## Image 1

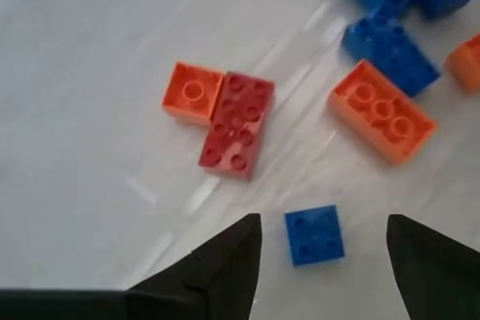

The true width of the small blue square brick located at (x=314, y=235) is 3.0 cm.
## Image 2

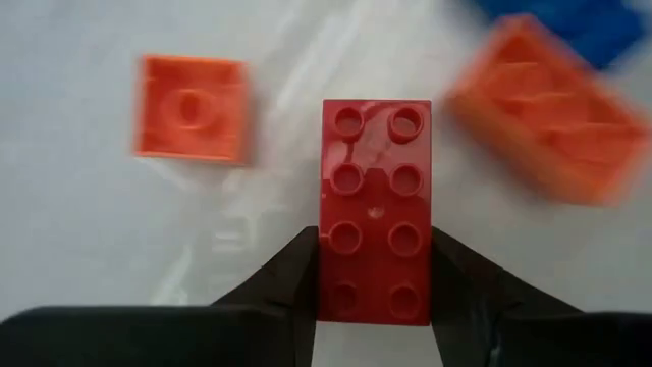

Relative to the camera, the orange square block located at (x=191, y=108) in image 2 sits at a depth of 10.3 cm.
